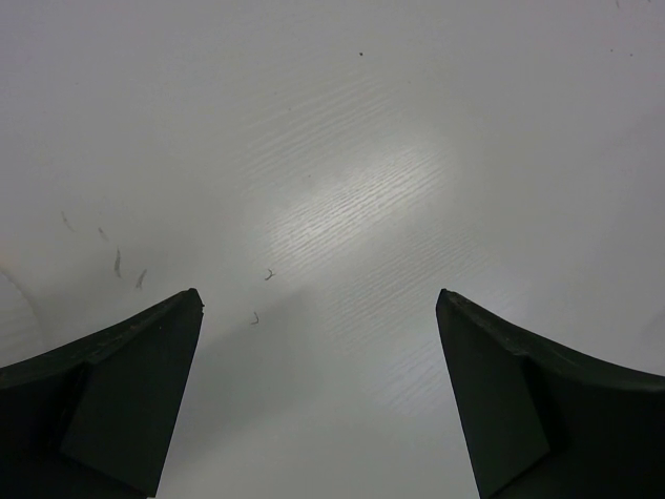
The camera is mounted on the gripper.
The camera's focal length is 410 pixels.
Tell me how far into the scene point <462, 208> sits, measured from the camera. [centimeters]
around 32.4 cm
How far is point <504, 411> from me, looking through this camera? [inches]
around 3.6 in
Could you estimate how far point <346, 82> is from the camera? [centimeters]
around 30.4 cm
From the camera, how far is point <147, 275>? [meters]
around 0.267 m
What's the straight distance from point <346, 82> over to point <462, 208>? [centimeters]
around 13.2 cm
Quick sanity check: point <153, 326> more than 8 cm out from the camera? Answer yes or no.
yes
